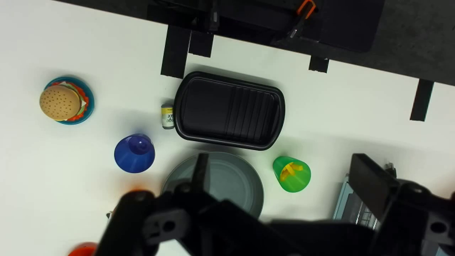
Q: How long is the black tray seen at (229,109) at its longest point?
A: ~10.2 in
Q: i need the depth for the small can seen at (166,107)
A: ~22.7 in
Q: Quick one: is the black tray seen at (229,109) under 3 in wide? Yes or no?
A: no
